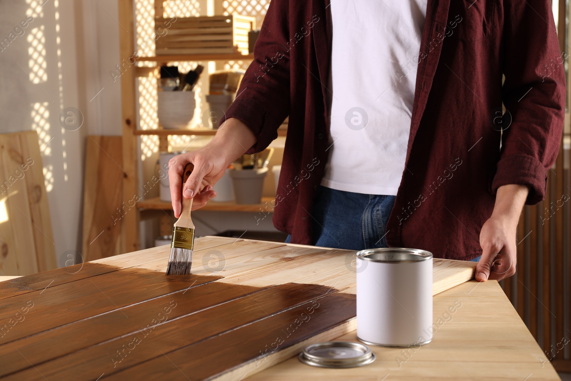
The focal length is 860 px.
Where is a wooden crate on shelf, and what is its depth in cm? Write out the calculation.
Position in the image: (204, 35)
Opposite edges: (157, 39), (255, 27)
Span in the image = sqrt((255 - 157)^2 + (39 - 27)^2) = 99 px
True span: about 33.8 cm
Distance = focal length * true span / span in the image = 860 * 33.8 / 99 = 293.6 cm
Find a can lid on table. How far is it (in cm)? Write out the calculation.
Position in the image: (337, 355)
Opposite edges: (299, 355), (374, 355)
Span in the image = 374 - 299 = 75 px
True span: about 9.9 cm
Distance = focal length * true span / span in the image = 860 * 9.9 / 75 = 113.5 cm
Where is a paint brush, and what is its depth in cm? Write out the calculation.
Position in the image: (182, 236)
Opposite edges: (178, 275), (190, 163)
Span in the image = sqrt((190 - 178)^2 + (275 - 163)^2) = 113 px
True span: about 19.4 cm
Distance = focal length * true span / span in the image = 860 * 19.4 / 113 = 147.6 cm
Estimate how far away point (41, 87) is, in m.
2.89
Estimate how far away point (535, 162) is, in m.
1.57
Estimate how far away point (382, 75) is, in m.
1.70
